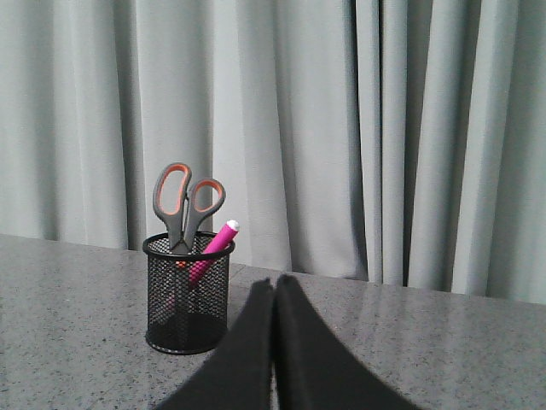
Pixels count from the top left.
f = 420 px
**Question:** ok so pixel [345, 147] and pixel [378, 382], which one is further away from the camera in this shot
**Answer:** pixel [345, 147]

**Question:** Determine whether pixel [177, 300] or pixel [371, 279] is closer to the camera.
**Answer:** pixel [177, 300]

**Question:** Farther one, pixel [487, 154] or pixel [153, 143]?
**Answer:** pixel [153, 143]

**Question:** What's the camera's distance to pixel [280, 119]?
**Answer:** 634 millimeters

